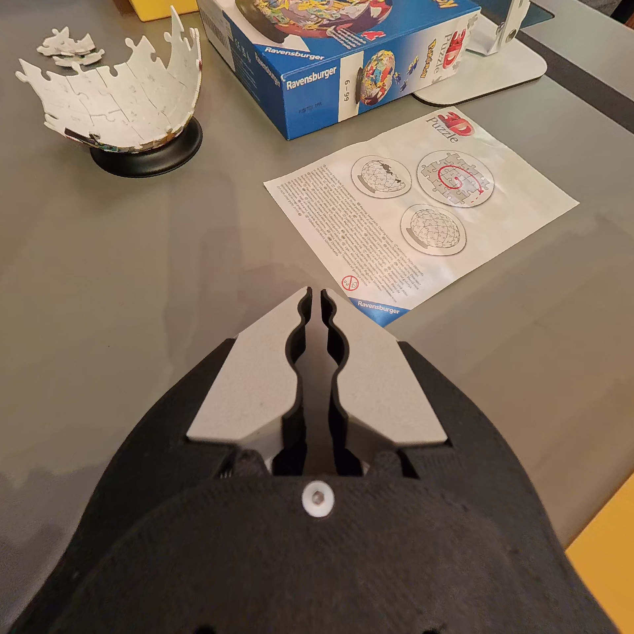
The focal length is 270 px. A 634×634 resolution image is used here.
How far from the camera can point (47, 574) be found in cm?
12.0

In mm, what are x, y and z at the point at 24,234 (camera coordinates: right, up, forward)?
(-209, 59, 190)

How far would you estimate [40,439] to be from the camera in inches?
5.54

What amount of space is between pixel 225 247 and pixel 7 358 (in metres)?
0.142

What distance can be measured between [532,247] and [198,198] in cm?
25.7

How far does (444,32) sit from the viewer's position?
0.742 feet

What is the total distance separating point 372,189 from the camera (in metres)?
0.216

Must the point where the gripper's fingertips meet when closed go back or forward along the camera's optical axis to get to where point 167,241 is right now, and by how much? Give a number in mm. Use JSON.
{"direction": "forward", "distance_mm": 39}

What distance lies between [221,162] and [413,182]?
161 mm

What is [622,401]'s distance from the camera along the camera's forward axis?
157mm

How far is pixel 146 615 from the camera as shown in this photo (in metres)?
0.037

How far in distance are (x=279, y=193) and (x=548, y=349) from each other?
0.713 feet

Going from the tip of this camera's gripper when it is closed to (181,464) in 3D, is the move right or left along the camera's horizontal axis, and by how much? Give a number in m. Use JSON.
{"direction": "left", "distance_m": 0.030}

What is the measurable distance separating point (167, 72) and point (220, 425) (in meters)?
0.297

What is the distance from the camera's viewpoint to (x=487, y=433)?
0.215ft

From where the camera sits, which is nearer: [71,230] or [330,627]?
[330,627]

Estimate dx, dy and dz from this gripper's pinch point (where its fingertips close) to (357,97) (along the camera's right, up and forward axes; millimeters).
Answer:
(35, 177, 80)

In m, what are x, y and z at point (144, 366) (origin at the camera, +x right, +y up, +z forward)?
(-0.102, -0.029, 0.157)

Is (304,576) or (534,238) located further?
(534,238)

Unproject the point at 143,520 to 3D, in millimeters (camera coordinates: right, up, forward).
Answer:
(-30, -36, 46)

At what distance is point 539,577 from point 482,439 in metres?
0.026

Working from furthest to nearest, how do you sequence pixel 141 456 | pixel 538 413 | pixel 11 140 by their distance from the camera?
pixel 11 140 → pixel 538 413 → pixel 141 456

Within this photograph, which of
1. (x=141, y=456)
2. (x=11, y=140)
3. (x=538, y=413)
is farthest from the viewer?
(x=11, y=140)

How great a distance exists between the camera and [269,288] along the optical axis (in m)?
0.179

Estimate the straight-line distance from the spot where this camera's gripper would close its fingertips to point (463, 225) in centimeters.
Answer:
13.6

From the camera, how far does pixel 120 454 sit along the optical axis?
6.0cm

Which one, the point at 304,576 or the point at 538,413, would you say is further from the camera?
the point at 538,413
